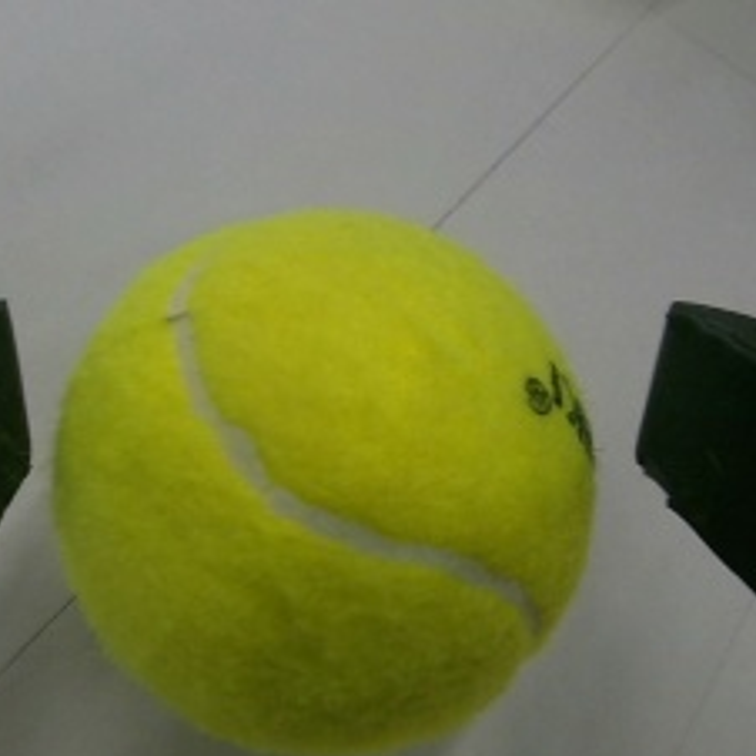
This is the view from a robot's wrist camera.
the fuzzy yellow-green tennis ball at (x=326, y=443) camera distance:
2.5 inches.
the fuzzy yellow-green tennis ball at (x=326, y=443) breadth:
2.2 inches.
